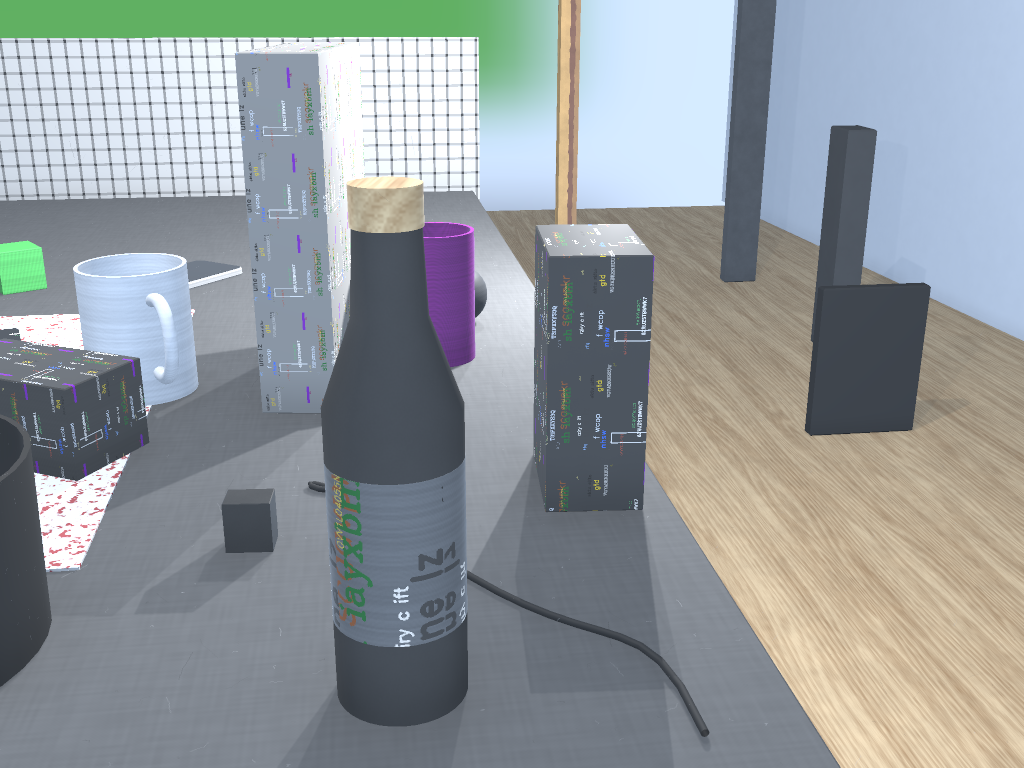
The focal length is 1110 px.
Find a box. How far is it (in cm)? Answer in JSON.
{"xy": [591, 365], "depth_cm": 65.1}
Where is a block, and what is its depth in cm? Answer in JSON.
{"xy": [250, 520], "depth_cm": 62.5}
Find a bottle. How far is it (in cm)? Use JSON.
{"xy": [395, 476], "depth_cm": 44.2}
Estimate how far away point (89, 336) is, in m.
0.84
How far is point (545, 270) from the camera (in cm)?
65.0
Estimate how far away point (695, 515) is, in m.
2.21
